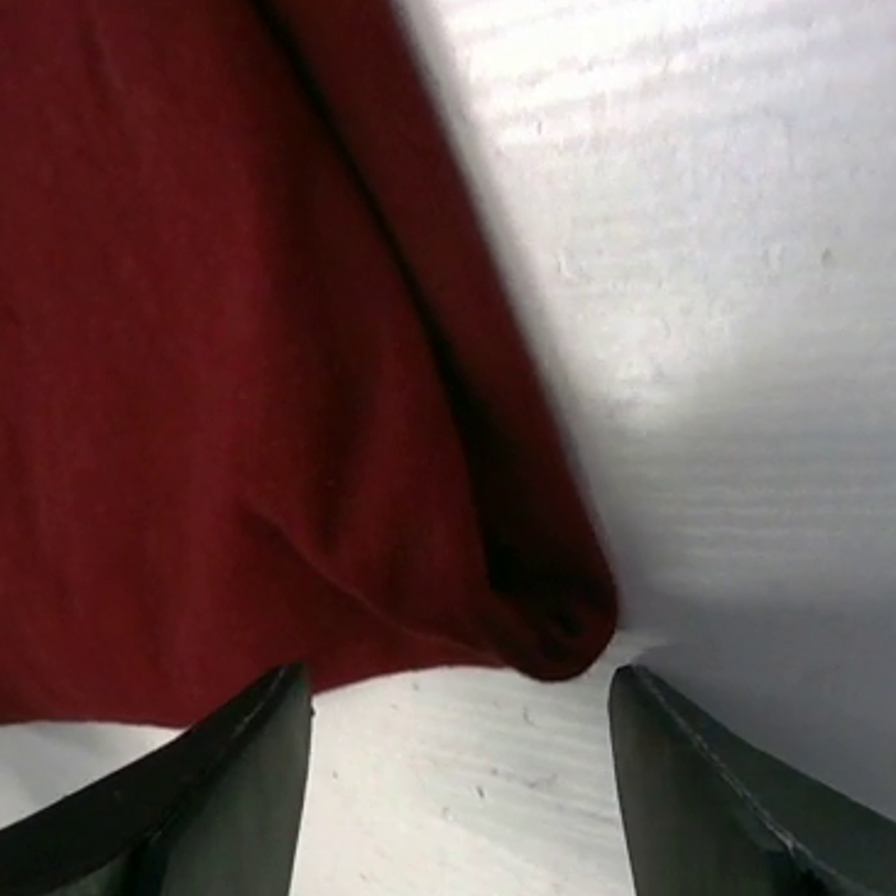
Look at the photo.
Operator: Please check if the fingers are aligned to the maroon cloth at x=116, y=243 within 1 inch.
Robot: No
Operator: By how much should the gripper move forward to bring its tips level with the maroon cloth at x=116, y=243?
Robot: 72 millimeters
